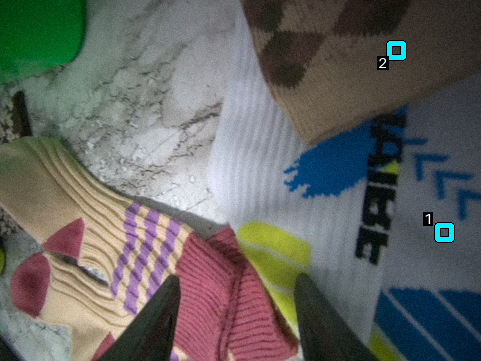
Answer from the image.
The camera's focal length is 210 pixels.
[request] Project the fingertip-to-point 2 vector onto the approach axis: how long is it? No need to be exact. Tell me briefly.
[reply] Estimated 0.03 m.
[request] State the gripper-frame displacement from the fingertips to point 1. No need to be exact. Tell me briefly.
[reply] Travel 0.08 m right, 0.03 m up and 0.00 m back.
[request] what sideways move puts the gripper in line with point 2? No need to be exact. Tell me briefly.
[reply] 0.06 m right.
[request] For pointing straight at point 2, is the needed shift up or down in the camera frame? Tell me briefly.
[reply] Go up to aim at point 2.
